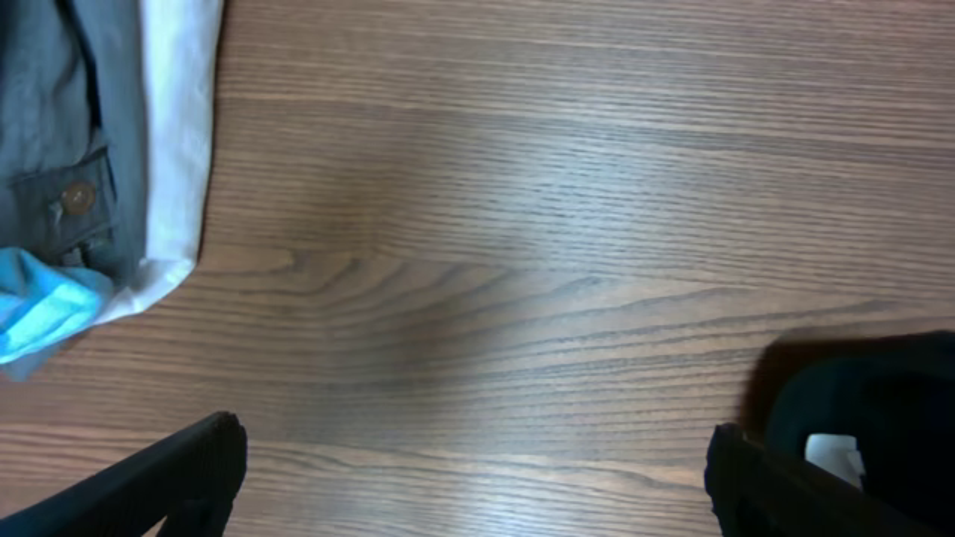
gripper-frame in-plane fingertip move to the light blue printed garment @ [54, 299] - left 0.168 metres, down 0.022 metres
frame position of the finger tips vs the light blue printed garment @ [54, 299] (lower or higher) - lower
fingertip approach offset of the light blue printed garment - 0.094 metres
